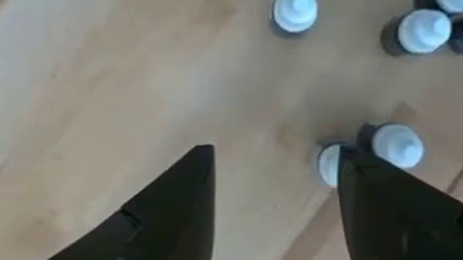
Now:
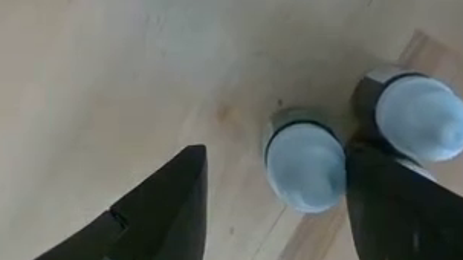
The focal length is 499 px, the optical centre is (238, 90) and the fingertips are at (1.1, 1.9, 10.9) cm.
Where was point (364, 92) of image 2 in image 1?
[365, 131]
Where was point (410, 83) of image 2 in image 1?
[392, 127]
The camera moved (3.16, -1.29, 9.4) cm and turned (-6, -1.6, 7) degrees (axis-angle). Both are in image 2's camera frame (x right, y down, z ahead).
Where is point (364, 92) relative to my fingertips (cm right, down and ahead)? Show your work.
Same point in image 1: (365, 131)
Lens distortion: small
With the camera's turn undone = (365, 131) rotated by (6, 1.6, -7) degrees = (381, 62)
Disparity in y = 62 - 92 = -30 px
Pixels from centre = 62 - 90 = -28 px
Depth = (focal length * move down - pixels from centre * move ahead) / disparity = (499 * (-1.29) - (-28) * 9.4) / (-30) = (-643.71 - (-263.2)) / (-30) = -380.51 / (-30) = 12.7 cm
Right of the camera = (x - centre x) * depth / focal length = (364 - 238) * 12.7 / 499 = 3.2 cm
Down from the camera = (y - centre y) * depth / focal length = (92 - 90) * 12.7 / 499 = 0.1 cm
Offset = (right, down, depth) - fingertips = (3.2, 0.1, 12.7) - (1.1, 1.9, 10.9) = (2.1, -1.8, 1.8) cm
Between the fingers? no
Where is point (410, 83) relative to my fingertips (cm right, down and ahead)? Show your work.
Same point in image 1: (392, 127)
Lens distortion: small
With the camera's turn undone = (392, 127) rotated by (6, 1.6, -7) degrees = (408, 55)
Disparity in y = 55 - 83 = -28 px
Pixels from centre = 55 - 90 = -35 px
Depth = (focal length * move down - pixels from centre * move ahead) / disparity = (499 * (-1.29) - (-35) * 9.4) / (-28) = (-643.71 - (-329)) / (-28) = -314.71 / (-28) = 11.2 cm
Right of the camera = (x - centre x) * depth / focal length = (410 - 238) * 11.2 / 499 = 3.9 cm
Down from the camera = (y - centre y) * depth / focal length = (83 - 90) * 11.2 / 499 = -0.2 cm
Offset = (right, down, depth) - fingertips = (3.9, -0.2, 11.2) - (1.1, 1.9, 10.9) = (2.8, -2.1, 0.3) cm
Between the fingers? maybe
